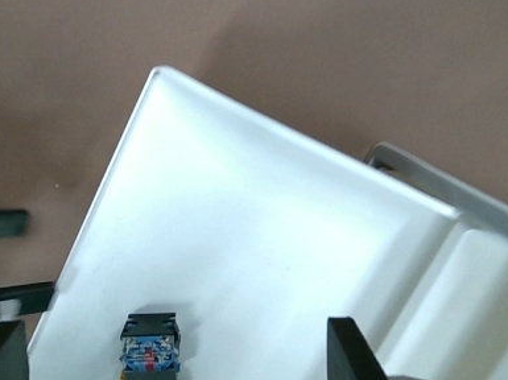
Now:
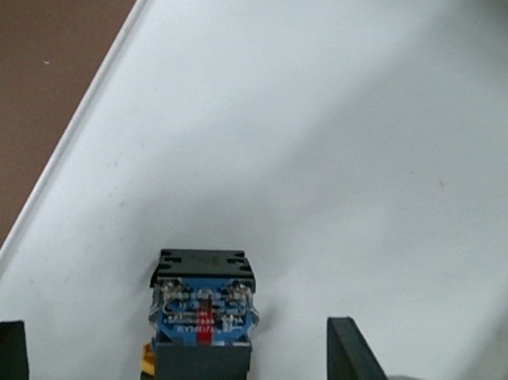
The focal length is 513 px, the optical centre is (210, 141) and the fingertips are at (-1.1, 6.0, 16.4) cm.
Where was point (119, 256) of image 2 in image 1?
[104, 320]
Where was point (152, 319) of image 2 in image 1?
[121, 359]
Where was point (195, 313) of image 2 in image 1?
[143, 354]
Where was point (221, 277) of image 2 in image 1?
[155, 335]
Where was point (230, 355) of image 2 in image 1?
[165, 375]
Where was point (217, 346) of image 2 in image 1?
[157, 371]
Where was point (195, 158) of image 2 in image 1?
[143, 265]
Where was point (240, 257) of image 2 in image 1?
[172, 318]
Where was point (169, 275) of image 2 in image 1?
[128, 335]
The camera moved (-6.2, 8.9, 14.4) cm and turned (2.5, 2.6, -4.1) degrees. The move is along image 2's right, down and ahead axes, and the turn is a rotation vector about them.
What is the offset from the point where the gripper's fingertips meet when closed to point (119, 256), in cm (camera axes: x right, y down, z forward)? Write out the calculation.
Same point in image 1: (104, 320)
Lens distortion: small
Corrected for the turn = (104, 320) rotated by (-2.5, -2.6, 4.1) degrees = (64, 339)
Disparity in y = 339 - 256 = 83 px
Pixels from centre = 339 - 141 = 198 px
Depth = (focal length * move down - pixels from centre * move ahead) / disparity = (513 * 8.9 - 198 * 14.4) / 83 = (4565.7 - 2851.2) / 83 = 1714.5 / 83 = 20.7 cm
Right of the camera = (x - centre x) * depth / focal length = (119 - 210) * 20.7 / 513 = -3.7 cm
Down from the camera = (y - centre y) * depth / focal length = (256 - 141) * 20.7 / 513 = 4.6 cm
From the fingertips = (right, down, depth) - fingertips = (-3.7, 4.6, 20.7) - (-1.1, 6.0, 16.4) = (-2.6, -1.4, 4.3) cm
Between the fingers? no
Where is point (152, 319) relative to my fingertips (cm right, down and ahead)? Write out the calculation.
Same point in image 1: (121, 359)
Lens distortion: small
Corrected for the turn = (121, 359) rotated by (-2.5, -2.6, 4.1) degrees = (78, 380)
Disparity in x = 78 - 152 = -74 px
Pixels from centre = 78 - 210 = -132 px
Depth = (focal length * move right - pixels from centre * move ahead) / disparity = (513 * (-6.2) - (-132) * 14.4) / (-74) = (-3180.6 - (-1900.8)) / (-74) = -1279.8 / (-74) = 17.3 cm
Right of the camera = (x - centre x) * depth / focal length = (152 - 210) * 17.3 / 513 = -2.0 cm
Down from the camera = (y - centre y) * depth / focal length = (319 - 141) * 17.3 / 513 = 6.0 cm
From the fingertips = (right, down, depth) - fingertips = (-2.0, 6.0, 17.3) - (-1.1, 6.0, 16.4) = (-0.9, 0.0, 0.9) cm
Between the fingers? maybe
